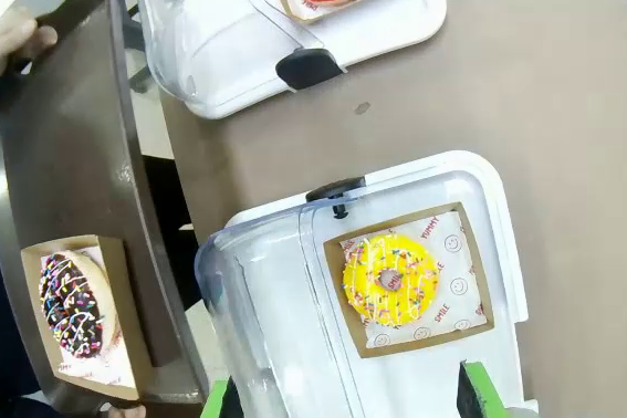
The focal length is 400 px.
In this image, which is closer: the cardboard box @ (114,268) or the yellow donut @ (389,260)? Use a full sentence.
Of the cardboard box @ (114,268) and the yellow donut @ (389,260), the one in front from the camera's view is the cardboard box.
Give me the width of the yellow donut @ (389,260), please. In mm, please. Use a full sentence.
To fit around the yellow donut @ (389,260), the fingers should spread 93 millimetres.
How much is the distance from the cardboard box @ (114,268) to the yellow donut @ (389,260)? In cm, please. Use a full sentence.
The segment joining the cardboard box @ (114,268) and the yellow donut @ (389,260) has a length of 24.6 centimetres.
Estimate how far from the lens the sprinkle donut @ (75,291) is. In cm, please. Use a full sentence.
From where the picture was taken, the sprinkle donut @ (75,291) is about 28.0 centimetres away.
